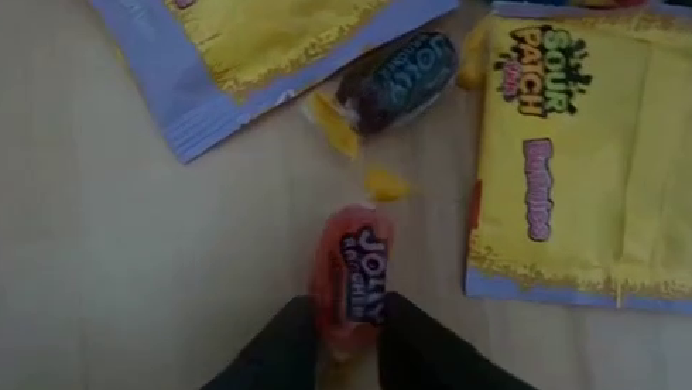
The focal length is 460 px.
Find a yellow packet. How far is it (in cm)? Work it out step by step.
Location: (598, 161)
Opposite edges: (599, 305), (619, 12)
Apparent size = √((619 - 599)² + (305 - 12)²) = 294 px
Real size ≈ 7.3 cm
Depth = focal length × real size / apparent size = 460 × 7.3 / 294 = 11.4 cm
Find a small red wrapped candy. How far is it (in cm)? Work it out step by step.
Location: (355, 277)
Opposite edges: (341, 361), (354, 205)
Apparent size = √((354 - 341)² + (361 - 205)²) = 157 px
Real size ≈ 3.4 cm
Depth = focal length × real size / apparent size = 460 × 3.4 / 157 = 10.0 cm
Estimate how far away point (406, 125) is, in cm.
11.6
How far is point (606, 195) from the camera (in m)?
0.108
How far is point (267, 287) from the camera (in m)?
0.109
